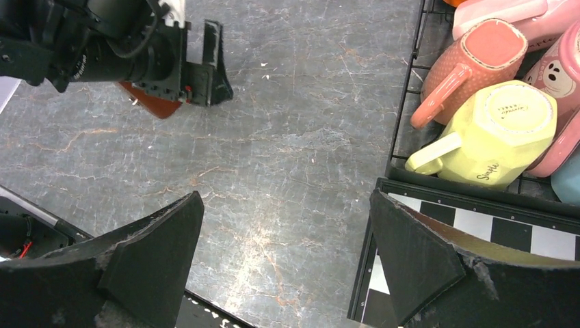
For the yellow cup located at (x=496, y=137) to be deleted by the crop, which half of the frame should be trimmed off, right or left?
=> Right
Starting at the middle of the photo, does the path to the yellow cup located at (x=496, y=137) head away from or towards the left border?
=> Away from
